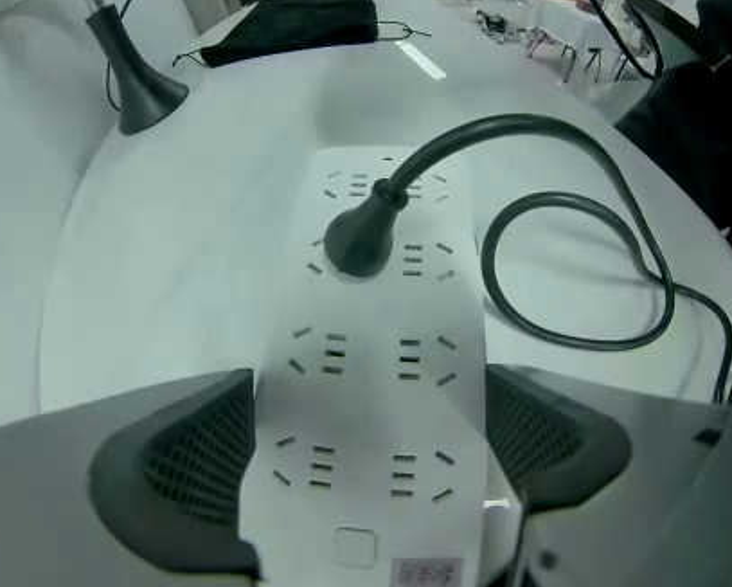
> Along the viewing direction, how far away is the spot at pixel 294,184? In inches, please. Leave out the unit.
6.8
> I'd like to know the distance between the spot at pixel 502,63 and the black plug @ 360,240. In inches, please. Leave out the unit.
12.5
> I'd like to know how much farther the spot at pixel 425,20 is than the spot at pixel 464,325 from where the camera is. In inches, please. Leave out the unit.
6.5
> Depth to the black plug @ 360,240, please. In inches, please. Leave out the unit.
3.7
